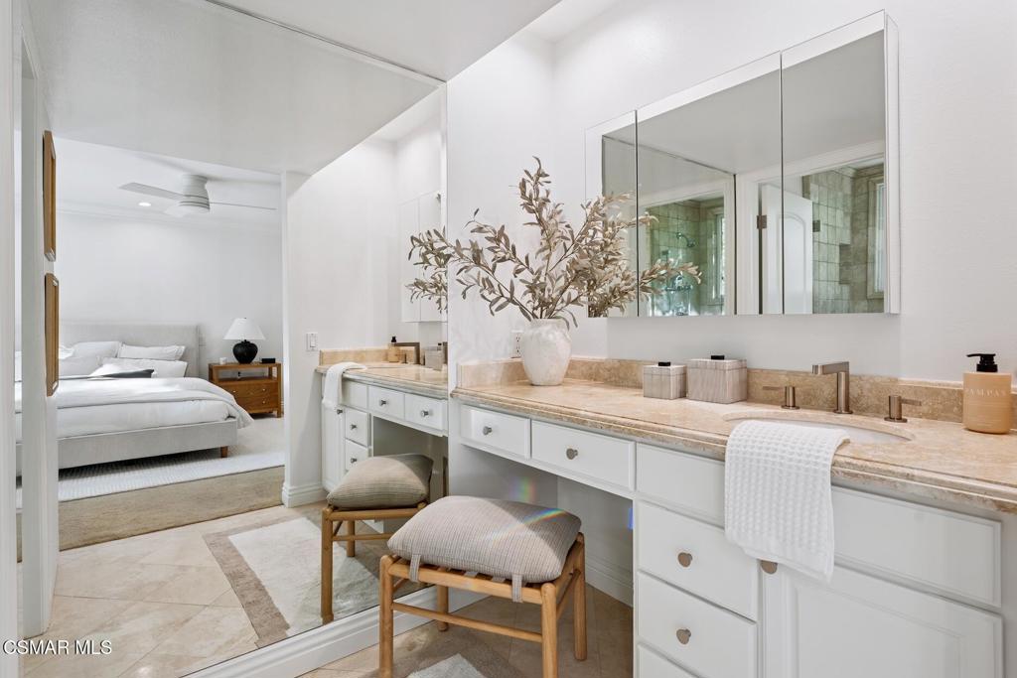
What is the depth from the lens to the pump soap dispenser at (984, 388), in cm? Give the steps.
Edge pixels: (988, 352), (988, 434)
Real size parallel to the image plane ≈ 18.5 cm
Size in pixels = 434 - 352 = 82 px
Focal length ≈ 480 px
Distance = focal length × real size / size in pixels = 480 × 18.5 / 82 = 108.3 cm
